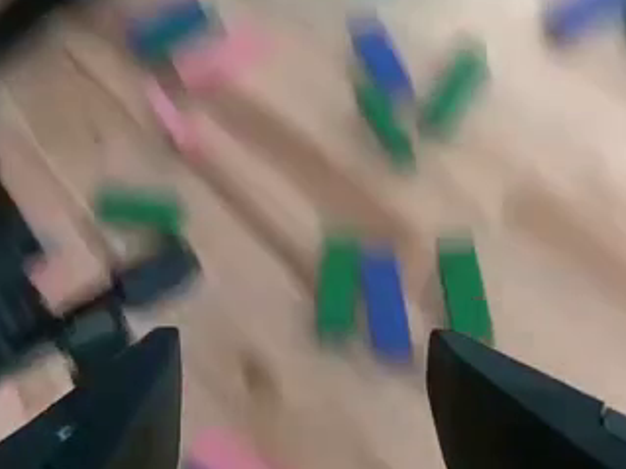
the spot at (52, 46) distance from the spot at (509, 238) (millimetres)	486
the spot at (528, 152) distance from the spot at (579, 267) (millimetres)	94
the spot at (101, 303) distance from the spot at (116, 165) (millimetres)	307
